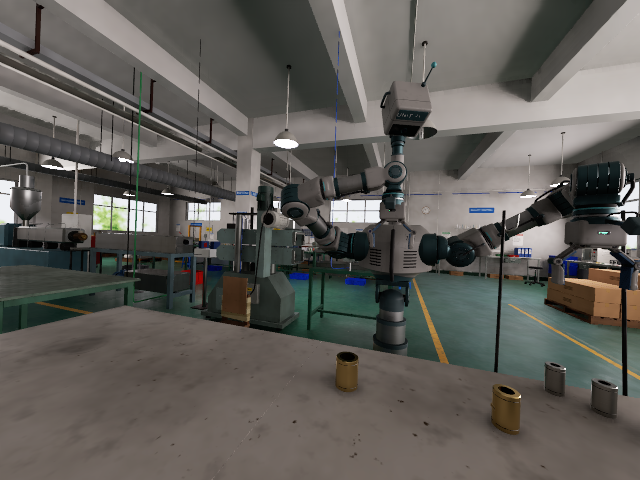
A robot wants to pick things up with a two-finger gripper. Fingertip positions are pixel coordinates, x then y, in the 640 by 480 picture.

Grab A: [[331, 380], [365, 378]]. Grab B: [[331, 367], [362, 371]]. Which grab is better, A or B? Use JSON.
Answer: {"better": "B", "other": "slips"}

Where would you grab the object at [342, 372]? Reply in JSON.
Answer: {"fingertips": [[331, 368], [362, 371]]}

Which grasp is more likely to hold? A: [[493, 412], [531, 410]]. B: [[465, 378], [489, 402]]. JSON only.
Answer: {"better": "A", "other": "finger_hits_object"}

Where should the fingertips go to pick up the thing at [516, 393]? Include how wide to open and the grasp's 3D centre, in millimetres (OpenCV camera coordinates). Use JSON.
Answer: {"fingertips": [[485, 398], [527, 414]], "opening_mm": 65, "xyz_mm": [359, 323, 462]}

